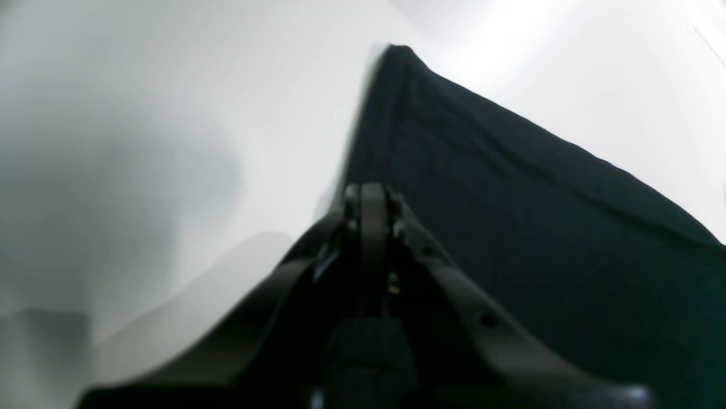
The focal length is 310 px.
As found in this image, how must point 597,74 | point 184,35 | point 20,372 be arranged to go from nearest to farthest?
1. point 20,372
2. point 184,35
3. point 597,74

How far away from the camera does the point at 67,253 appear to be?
0.140m

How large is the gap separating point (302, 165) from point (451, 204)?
3.71 inches

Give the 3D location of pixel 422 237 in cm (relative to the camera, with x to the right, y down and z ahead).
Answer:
(1.6, 0.9, 9.2)

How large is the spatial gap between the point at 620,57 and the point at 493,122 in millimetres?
180

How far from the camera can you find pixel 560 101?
0.820 ft

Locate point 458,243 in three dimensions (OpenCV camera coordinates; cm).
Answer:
(5.6, 2.2, 19.3)

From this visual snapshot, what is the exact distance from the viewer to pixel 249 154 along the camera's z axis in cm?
17.3

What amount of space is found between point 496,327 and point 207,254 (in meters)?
0.143

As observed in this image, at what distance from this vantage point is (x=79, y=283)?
13.8 cm

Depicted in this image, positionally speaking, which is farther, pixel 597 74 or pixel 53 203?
pixel 597 74

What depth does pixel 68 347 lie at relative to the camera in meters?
0.132

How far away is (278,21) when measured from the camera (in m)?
0.198

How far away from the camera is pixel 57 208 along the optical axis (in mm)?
143

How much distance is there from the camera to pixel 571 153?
9.47 inches

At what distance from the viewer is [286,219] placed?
6.68 inches

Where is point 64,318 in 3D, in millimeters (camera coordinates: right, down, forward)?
(-135, 49, 134)

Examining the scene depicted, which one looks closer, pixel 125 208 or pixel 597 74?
pixel 125 208

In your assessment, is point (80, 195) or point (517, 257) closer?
point (80, 195)

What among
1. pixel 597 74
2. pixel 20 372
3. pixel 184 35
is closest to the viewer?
pixel 20 372

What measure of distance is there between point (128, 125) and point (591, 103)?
1.098 ft

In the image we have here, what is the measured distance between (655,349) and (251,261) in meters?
0.288

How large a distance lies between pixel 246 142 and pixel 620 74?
332mm
